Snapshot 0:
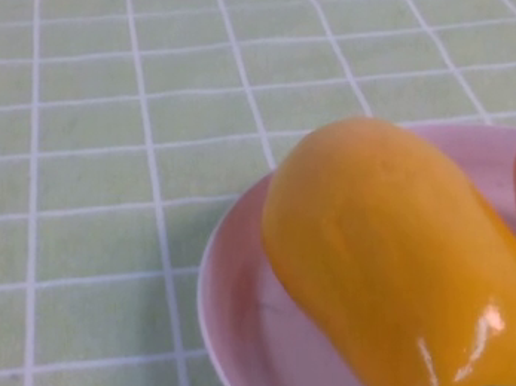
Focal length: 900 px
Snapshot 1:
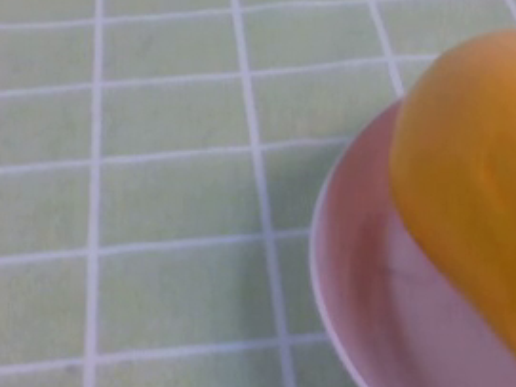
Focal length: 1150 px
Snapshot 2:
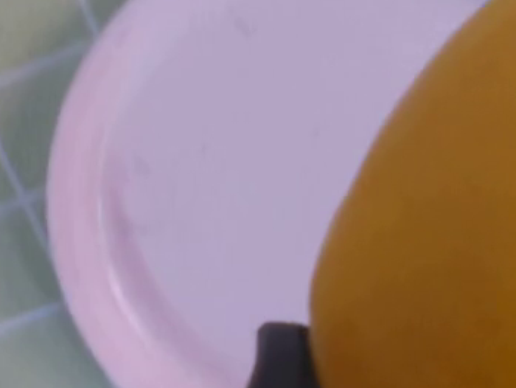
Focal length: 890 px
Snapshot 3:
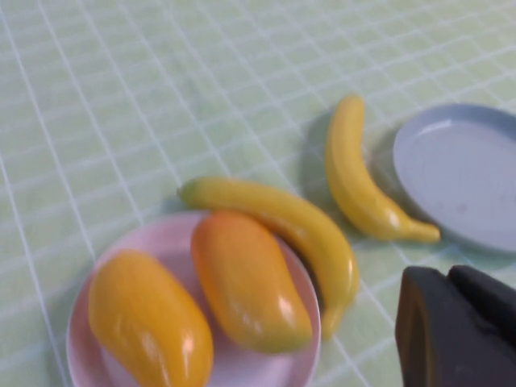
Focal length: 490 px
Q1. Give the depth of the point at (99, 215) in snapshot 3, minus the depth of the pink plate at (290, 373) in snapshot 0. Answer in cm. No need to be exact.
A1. 17 centimeters

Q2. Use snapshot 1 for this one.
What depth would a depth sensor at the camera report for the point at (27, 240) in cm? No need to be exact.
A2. ~32 centimeters

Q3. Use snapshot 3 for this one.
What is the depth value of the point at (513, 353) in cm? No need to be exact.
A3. ~7 centimeters

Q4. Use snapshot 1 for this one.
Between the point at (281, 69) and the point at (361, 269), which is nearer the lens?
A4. the point at (361, 269)

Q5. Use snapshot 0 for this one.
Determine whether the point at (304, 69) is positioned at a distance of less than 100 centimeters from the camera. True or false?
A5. true

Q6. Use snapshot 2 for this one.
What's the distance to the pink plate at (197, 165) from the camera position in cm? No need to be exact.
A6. ~28 centimeters

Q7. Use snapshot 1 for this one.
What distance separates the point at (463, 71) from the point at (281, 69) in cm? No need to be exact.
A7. ~11 centimeters

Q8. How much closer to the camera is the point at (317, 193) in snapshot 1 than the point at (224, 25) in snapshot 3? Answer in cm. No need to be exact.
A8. 30 centimeters

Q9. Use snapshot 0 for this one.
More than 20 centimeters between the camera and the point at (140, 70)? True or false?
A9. true

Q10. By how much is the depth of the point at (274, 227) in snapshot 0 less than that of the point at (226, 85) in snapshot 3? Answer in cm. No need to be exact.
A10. 28 centimeters

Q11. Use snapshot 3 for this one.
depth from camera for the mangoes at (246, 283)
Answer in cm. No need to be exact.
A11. ~34 centimeters

